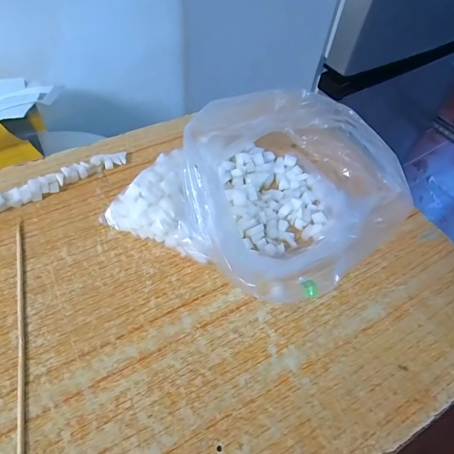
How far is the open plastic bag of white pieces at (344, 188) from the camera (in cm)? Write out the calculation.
Opposite edges: (188, 195), (411, 195)
True size ~ 20.6 cm
Size in the image = 411 - 188 = 223 px
Focal length ~ 350 px
Distance = focal length * true size / size in the image = 350 * 20.6 / 223 = 32.3 cm
